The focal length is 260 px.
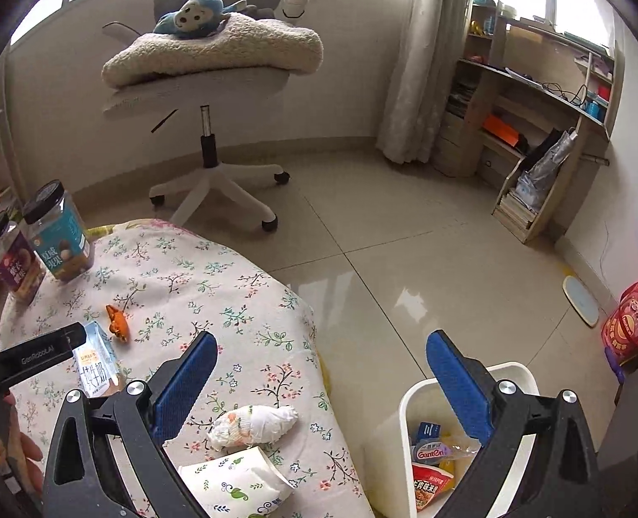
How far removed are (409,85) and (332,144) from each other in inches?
20.87

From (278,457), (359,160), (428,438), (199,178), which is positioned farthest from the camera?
(359,160)

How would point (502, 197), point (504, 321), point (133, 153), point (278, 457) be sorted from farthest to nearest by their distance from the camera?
point (502, 197) → point (133, 153) → point (504, 321) → point (278, 457)

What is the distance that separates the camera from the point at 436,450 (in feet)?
1.038

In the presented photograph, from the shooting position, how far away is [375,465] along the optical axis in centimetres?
30.8

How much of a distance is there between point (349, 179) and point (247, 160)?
521mm

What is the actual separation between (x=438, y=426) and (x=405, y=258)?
0.525 meters

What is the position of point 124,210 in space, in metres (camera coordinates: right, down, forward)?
(-0.834, -0.212, 0.865)

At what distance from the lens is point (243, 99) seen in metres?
0.496

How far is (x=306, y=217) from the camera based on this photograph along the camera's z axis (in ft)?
2.922

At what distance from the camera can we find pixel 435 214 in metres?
0.995

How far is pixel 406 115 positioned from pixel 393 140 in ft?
0.509

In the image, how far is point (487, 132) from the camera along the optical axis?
1107 millimetres

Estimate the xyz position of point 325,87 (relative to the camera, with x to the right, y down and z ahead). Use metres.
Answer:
(0.031, -0.853, 1.081)

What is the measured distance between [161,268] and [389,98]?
1.254 meters

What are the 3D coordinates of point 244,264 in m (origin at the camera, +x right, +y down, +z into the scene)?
(-0.119, 0.008, 0.401)

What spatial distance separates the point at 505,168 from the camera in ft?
3.959

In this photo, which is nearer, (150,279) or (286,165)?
(150,279)

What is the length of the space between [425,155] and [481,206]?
1.350ft

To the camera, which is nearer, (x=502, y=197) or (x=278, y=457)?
(x=278, y=457)

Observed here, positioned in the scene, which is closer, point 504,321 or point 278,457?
point 278,457

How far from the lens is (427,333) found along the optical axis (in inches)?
23.56

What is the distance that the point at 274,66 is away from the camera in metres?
0.452
